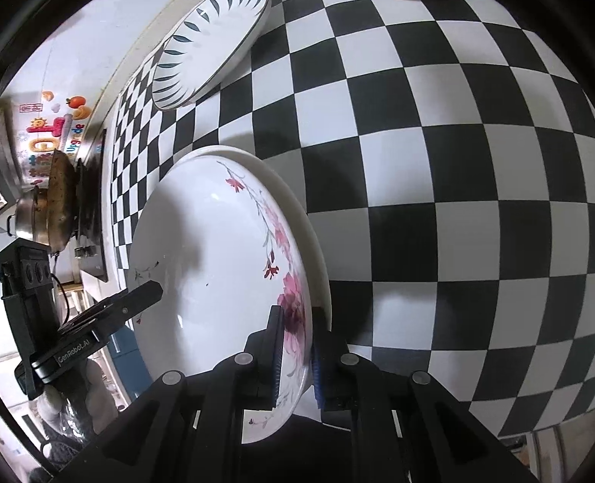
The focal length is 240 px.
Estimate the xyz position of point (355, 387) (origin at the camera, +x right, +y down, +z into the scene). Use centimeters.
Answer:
(1.9, 4.6, 6.3)

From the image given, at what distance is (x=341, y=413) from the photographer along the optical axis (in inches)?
5.65

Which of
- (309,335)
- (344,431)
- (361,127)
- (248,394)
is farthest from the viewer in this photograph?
(344,431)

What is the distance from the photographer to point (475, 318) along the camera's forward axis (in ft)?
0.320

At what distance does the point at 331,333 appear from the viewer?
91 mm

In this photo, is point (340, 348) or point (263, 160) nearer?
point (340, 348)

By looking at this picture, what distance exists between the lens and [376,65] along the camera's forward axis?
110 mm

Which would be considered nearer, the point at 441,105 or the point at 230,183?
the point at 441,105

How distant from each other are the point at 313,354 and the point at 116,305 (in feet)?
0.495

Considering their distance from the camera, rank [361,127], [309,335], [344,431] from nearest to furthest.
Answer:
[309,335] → [361,127] → [344,431]

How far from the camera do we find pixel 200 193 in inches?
6.08

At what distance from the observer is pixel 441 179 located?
10.3 centimetres

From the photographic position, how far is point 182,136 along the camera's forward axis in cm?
20.9

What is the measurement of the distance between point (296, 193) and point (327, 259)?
46mm

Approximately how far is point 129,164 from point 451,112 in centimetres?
40.8

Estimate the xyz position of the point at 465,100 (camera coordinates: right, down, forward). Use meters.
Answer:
(0.093, -0.080, 0.088)

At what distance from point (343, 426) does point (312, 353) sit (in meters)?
0.118

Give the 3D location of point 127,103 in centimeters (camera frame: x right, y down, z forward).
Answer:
(-33.3, -28.0, 31.4)

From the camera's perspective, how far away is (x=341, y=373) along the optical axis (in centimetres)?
7.1

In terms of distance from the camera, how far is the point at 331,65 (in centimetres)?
12.4

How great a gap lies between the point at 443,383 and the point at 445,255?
0.083 meters

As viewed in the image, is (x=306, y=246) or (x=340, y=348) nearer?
(x=340, y=348)

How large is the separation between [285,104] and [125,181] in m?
0.322
